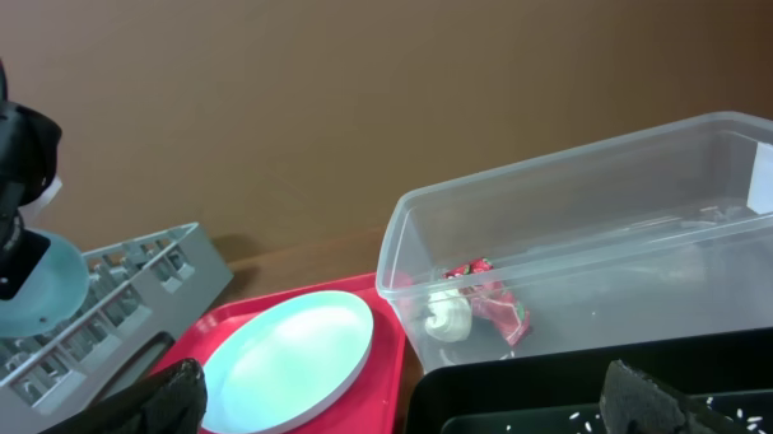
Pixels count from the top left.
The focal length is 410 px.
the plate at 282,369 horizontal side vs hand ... left
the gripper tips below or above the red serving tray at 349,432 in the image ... above
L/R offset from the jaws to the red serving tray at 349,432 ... 4.2 cm to the left
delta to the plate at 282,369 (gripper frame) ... 12.2 cm to the left, 22.5 cm down, 23.9 cm forward
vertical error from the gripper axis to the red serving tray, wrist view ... 20.2 cm down
